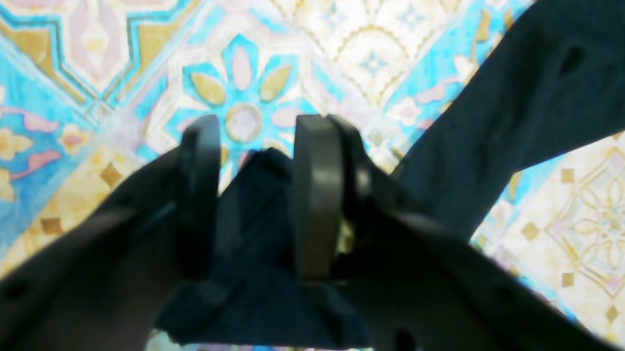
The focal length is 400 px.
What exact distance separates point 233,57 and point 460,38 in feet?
0.35

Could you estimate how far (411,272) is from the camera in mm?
75

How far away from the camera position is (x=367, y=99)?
18.5 cm

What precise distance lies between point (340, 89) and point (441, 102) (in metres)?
0.05

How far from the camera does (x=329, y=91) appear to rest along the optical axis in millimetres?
181

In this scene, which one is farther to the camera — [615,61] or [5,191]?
[615,61]

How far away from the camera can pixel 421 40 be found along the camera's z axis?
0.19 metres

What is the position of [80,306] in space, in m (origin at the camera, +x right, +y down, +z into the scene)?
(-0.037, 0.021, 0.059)

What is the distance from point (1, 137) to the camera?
0.15 m

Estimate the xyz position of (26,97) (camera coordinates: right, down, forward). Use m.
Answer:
(-0.120, -0.033, 0.152)

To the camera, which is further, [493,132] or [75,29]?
[493,132]

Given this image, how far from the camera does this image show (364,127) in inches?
7.33

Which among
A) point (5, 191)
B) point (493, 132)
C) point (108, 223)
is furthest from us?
point (493, 132)

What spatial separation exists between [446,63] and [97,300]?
179 millimetres

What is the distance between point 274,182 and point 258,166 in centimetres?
1.0

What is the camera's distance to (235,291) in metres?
0.18

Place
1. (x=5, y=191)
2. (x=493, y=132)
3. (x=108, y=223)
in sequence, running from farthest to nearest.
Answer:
1. (x=493, y=132)
2. (x=5, y=191)
3. (x=108, y=223)

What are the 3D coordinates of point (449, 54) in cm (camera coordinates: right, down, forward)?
(6.4, -5.8, 19.2)

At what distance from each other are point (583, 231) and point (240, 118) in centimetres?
18.3

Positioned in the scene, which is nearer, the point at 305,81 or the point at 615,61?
the point at 305,81

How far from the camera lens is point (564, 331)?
5.8 centimetres

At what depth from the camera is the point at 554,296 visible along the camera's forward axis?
215 millimetres
